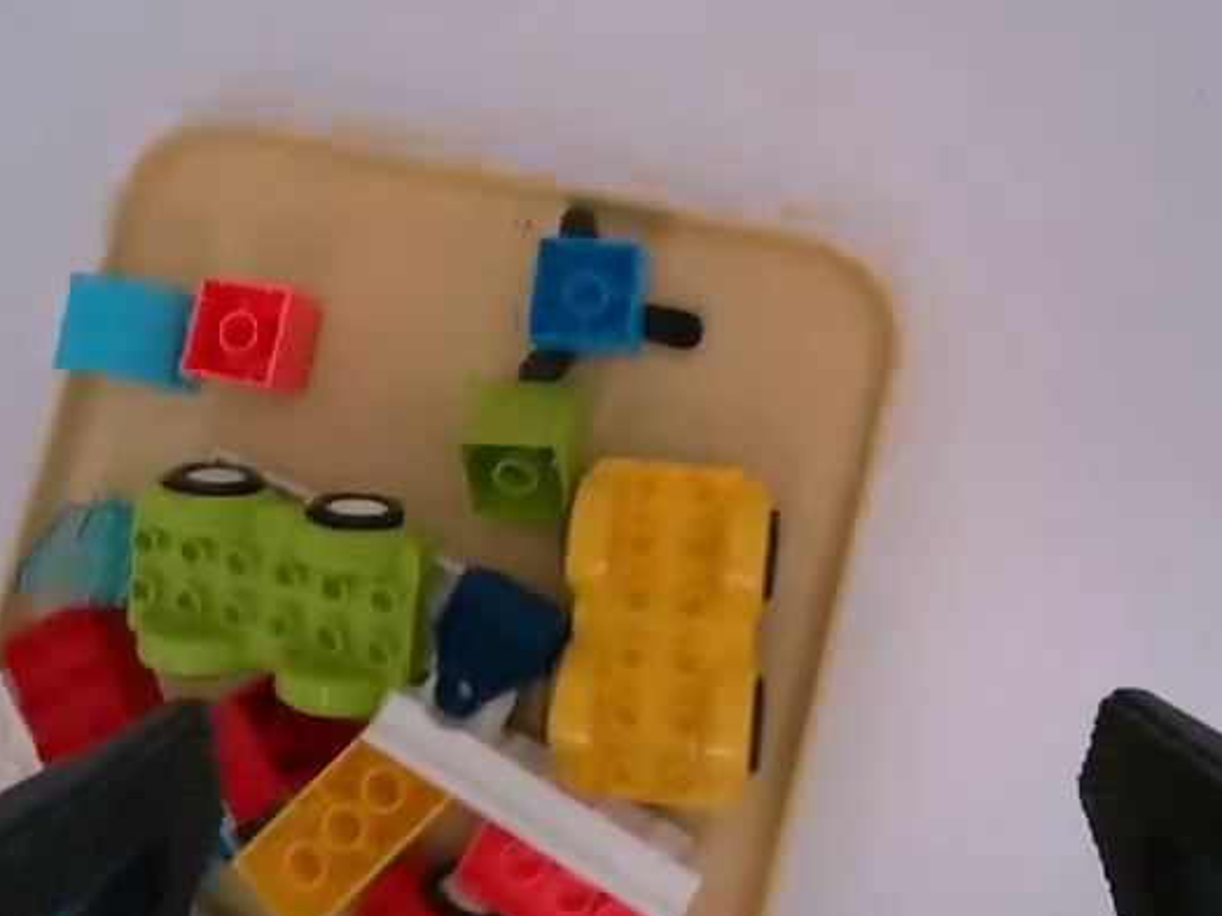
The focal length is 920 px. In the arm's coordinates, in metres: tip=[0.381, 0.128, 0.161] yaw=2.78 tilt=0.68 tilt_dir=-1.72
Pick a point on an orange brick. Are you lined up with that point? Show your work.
Orange brick: pixel (344, 840)
Spot straight below the gripper: (752, 659)
Gap right in the image ≈ -0.119 m
Gap up in the image ≈ -0.053 m
Image right, in the arm's axes = (cos(yaw), sin(yaw)) = (cos(2.78), sin(2.78)) = (-0.935, 0.354)
Image up, in the arm's axes = (-sin(yaw), cos(yaw)) = (-0.354, -0.935)
Move = gap right × image right + gap up × image up = -0.119 × (-0.935, 0.354) + (-0.053) × (-0.354, -0.935) = (0.130, 0.007) m
Goal = tip + move = (0.381, 0.128) + (0.130, 0.007) = (0.511, 0.135) m
Distance to move = √(0.130² + 0.007²) = 0.130 m
Lined up (within 0.02 m)? 0.130 ≥ 0.02, so no
